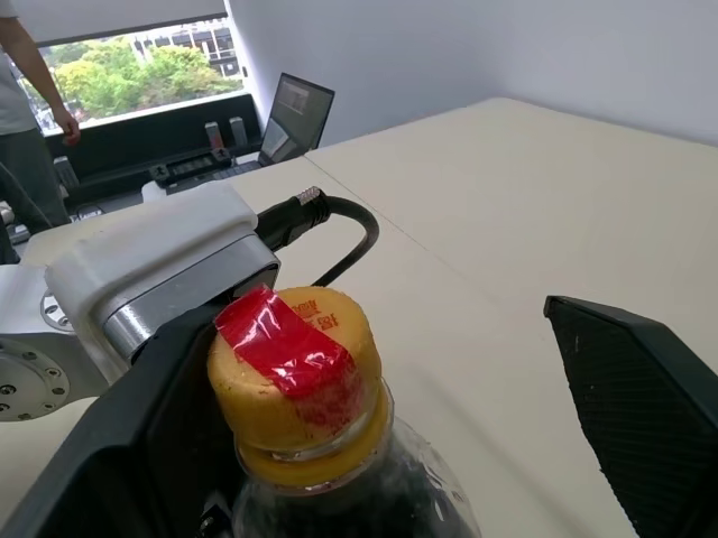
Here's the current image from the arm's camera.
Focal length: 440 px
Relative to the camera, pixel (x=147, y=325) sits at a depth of 95 mm.
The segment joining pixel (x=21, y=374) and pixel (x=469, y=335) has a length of 261 mm.
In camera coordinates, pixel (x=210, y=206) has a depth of 113 mm.
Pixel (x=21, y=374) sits 179 mm from the camera.
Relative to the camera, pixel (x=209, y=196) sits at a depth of 115 mm.
